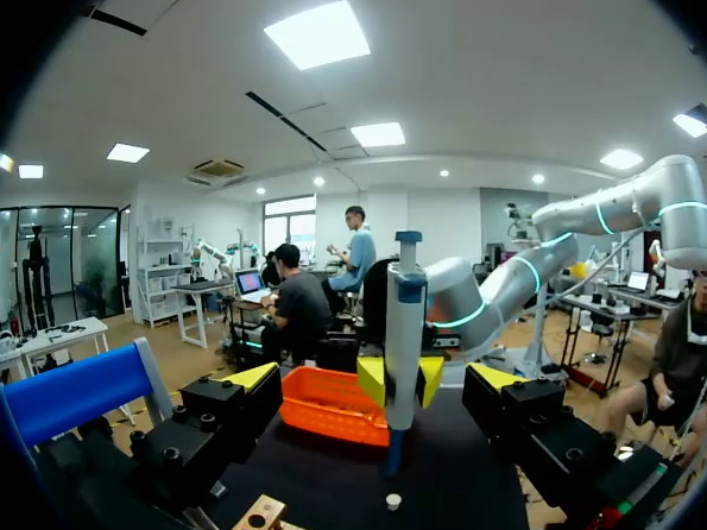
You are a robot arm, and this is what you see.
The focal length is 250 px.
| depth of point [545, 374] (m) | 1.6 |
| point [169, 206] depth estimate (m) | 3.8 |
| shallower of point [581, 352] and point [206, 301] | point [581, 352] |
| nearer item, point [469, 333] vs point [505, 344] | point [469, 333] |
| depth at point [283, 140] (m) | 3.0 |
